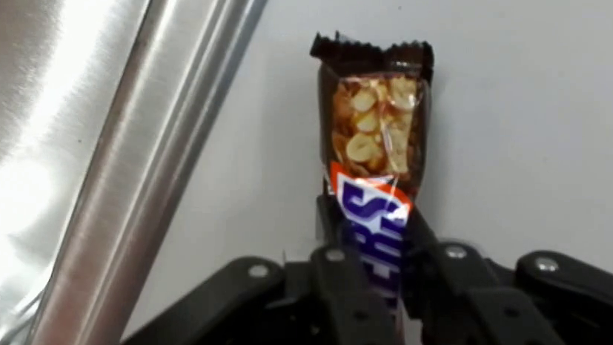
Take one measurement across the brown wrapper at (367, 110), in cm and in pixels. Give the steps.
Physical size ~ 3.7 cm
Edges: (363, 176), (373, 45)
Size in the image = sqrt((373 - 363)**2 + (176 - 45)**2) = 131 px
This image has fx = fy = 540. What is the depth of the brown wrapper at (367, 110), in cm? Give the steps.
Distance = focal length * physical size / size in the image = 540 * 3.7 / 131 = 15.3 cm
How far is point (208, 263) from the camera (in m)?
0.241
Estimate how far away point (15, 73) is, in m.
0.321
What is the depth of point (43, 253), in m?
0.343
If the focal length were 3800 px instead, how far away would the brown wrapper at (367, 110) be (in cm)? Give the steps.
Distance = focal length * physical size / size in the image = 3800 * 3.7 / 131 = 107.3 cm
